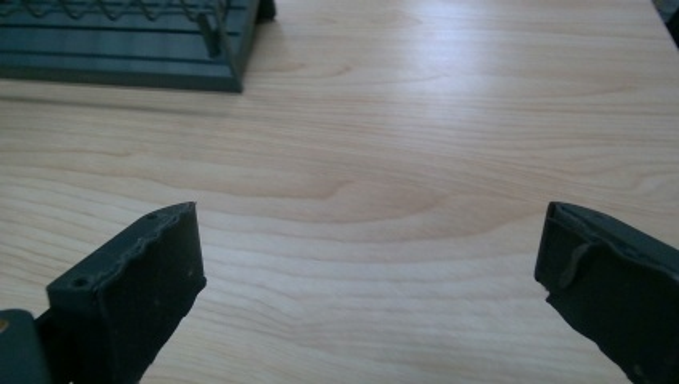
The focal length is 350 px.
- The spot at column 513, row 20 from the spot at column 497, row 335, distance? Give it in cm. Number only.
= 23.5
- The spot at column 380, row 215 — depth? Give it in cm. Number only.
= 17.6
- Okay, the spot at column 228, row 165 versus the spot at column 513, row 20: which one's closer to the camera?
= spot at column 228, row 165
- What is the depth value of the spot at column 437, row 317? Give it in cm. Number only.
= 14.7
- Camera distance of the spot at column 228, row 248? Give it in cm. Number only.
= 17.1
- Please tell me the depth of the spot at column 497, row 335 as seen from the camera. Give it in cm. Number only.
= 14.2
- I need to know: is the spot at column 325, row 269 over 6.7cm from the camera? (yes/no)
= yes
